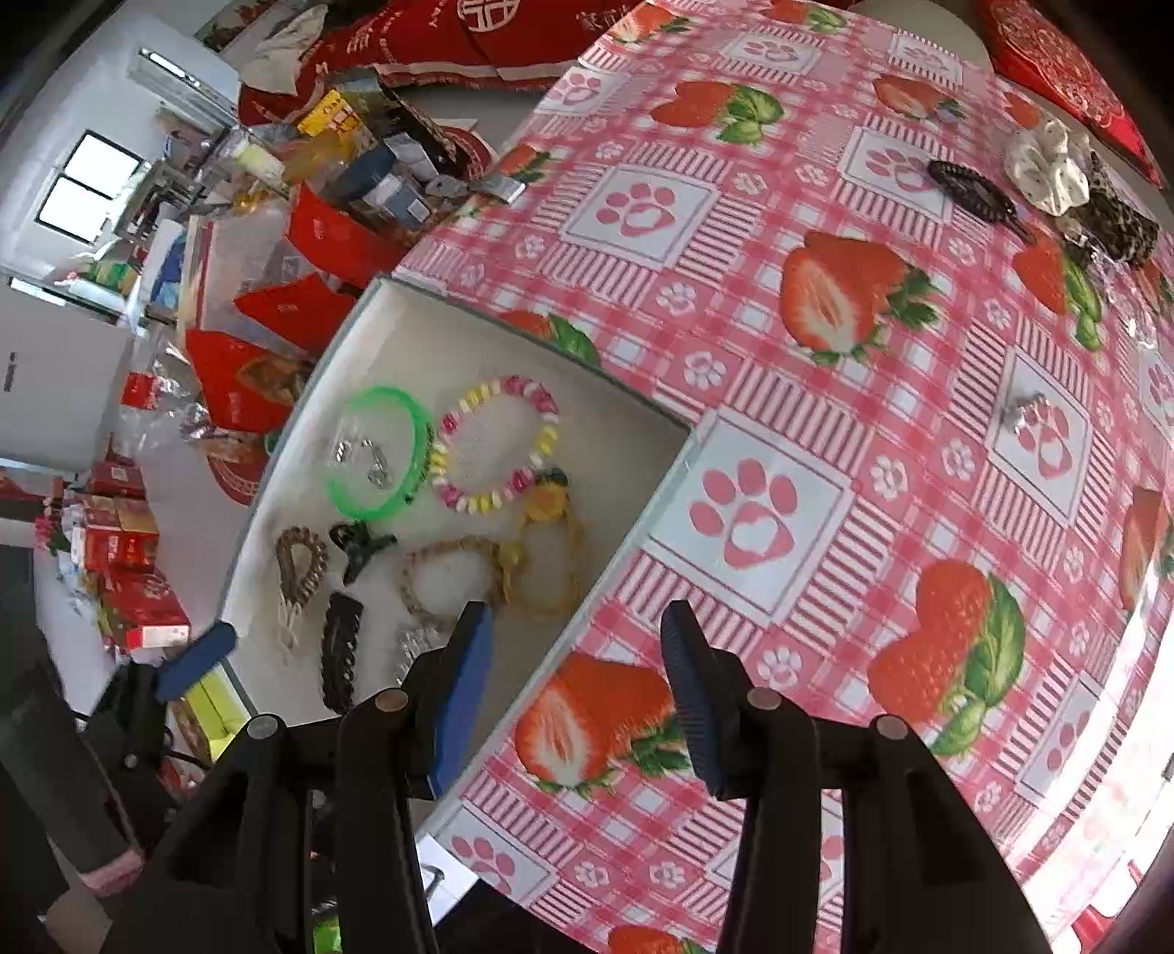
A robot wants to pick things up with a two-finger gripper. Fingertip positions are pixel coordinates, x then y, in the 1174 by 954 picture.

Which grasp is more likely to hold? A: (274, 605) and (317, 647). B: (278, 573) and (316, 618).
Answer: B

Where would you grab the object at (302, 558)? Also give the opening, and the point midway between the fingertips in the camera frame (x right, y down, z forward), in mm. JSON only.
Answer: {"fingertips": [[276, 569], [319, 619]], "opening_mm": 57, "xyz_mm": [-182, 60, 250]}

